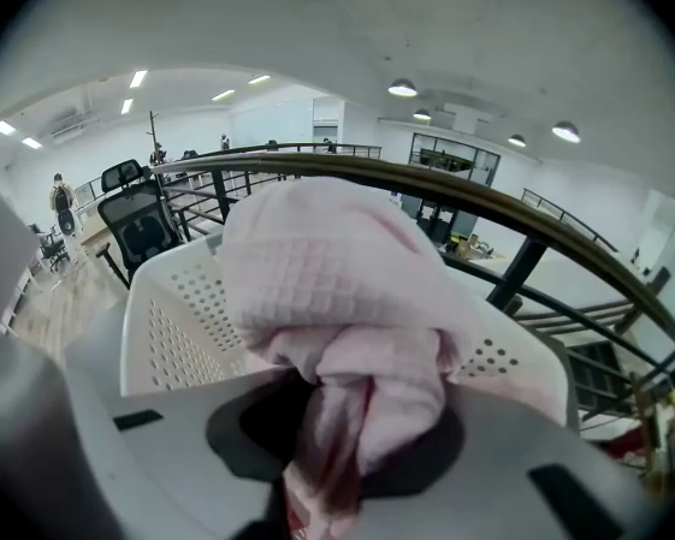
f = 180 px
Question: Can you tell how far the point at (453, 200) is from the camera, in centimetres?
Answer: 40.5

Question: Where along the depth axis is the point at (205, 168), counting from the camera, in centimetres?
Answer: 82.3

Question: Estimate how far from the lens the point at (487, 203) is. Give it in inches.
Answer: 14.2

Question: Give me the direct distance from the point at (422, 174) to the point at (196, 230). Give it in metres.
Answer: 1.759

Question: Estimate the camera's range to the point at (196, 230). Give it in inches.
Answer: 54.0

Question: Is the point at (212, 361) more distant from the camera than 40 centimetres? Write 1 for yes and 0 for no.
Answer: 0

